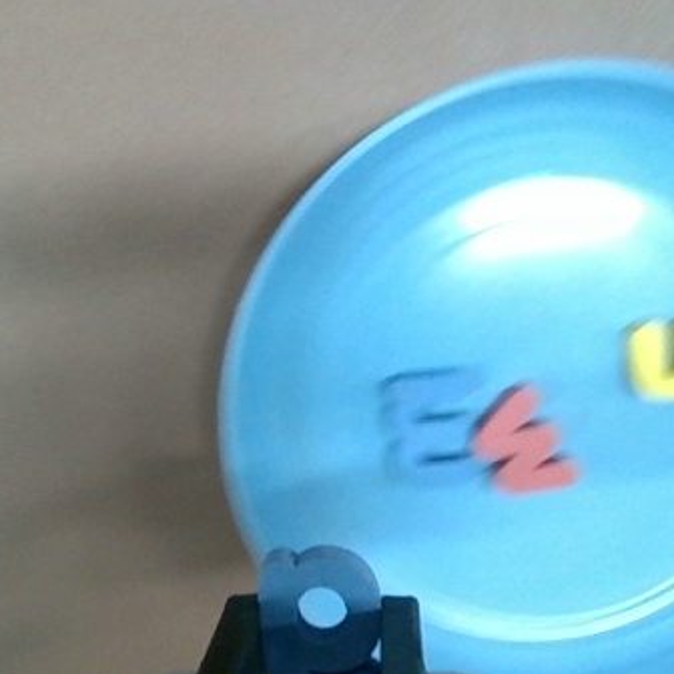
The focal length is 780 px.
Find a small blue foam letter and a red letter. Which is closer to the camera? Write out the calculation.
Small blue foam letter: pixel (319, 626), depth ~ 14.8 cm
Red letter: pixel (530, 446), depth ~ 23.7 cm
Depths: 14.8 < 23.7
Closer: small blue foam letter
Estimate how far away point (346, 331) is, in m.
0.234
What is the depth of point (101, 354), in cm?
23.9
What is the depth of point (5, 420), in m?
0.243
